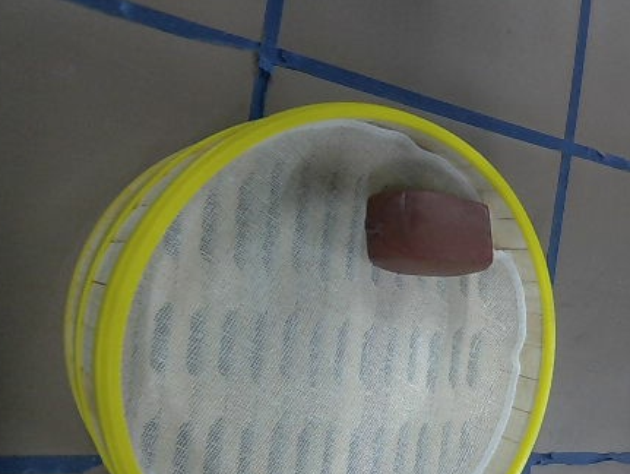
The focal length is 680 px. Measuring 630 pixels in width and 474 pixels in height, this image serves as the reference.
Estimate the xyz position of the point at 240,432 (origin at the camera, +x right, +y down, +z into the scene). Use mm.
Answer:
(-33, 87, 302)

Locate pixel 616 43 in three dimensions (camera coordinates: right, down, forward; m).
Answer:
(0.234, -0.151, 0.519)

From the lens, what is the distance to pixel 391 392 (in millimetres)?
335

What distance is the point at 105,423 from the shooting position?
24.5 centimetres

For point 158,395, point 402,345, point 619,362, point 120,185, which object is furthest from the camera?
point 619,362

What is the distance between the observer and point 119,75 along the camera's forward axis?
1.202 ft

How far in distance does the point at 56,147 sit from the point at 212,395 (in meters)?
0.15

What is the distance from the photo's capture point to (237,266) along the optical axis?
0.988 feet

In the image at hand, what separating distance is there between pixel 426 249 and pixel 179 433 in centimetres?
13.3

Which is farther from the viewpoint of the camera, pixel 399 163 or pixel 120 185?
pixel 120 185

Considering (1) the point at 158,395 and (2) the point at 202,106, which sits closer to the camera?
(1) the point at 158,395

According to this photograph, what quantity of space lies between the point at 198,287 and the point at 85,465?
136mm

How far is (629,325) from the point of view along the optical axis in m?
0.53

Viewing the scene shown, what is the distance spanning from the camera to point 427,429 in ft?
1.13

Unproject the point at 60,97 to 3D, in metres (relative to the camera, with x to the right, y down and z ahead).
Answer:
(-0.125, -0.069, 0.355)

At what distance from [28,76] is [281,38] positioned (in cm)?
13.6

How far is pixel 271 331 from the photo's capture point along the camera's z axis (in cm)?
30.9

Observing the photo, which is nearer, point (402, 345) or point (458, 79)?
point (402, 345)

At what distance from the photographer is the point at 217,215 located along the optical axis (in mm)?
295

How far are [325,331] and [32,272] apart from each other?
0.488 ft

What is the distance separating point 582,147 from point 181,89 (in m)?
0.30

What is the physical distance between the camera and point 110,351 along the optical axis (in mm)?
242

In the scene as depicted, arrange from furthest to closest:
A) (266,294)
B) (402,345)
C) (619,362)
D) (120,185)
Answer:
(619,362)
(120,185)
(402,345)
(266,294)
